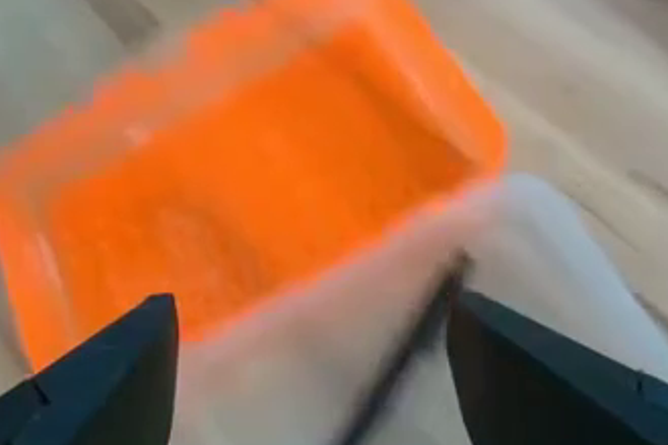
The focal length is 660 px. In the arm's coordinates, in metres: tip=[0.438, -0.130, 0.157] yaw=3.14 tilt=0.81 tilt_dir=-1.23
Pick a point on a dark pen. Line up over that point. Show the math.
Dark pen: pixel (370, 401)
Where the gripper would land: (432, 419)
Gap right in the picture ≈ -0.023 m
Gap up in the picture ≈ 0.007 m
Picture right, in the arm's axes = (cos(yaw), sin(yaw)) = (cos(3.14), sin(3.14)) = (-1.000, 0.002)
Picture up, in the arm's axes = (-sin(yaw), cos(yaw)) = (-0.002, -1.000)
Move = gap right × picture right + gap up × picture up = -0.023 × (-1.000, 0.002) + 0.007 × (-0.002, -1.000) = (0.023, -0.007) m
New position = tip + move = (0.438, -0.130) + (0.023, -0.007) = (0.461, -0.137) m
Length of the move = √(0.023² + (-0.007)²) = 0.024 m
Lined up to begin with (within 0.02 m)? 0.024 ≥ 0.02, so no
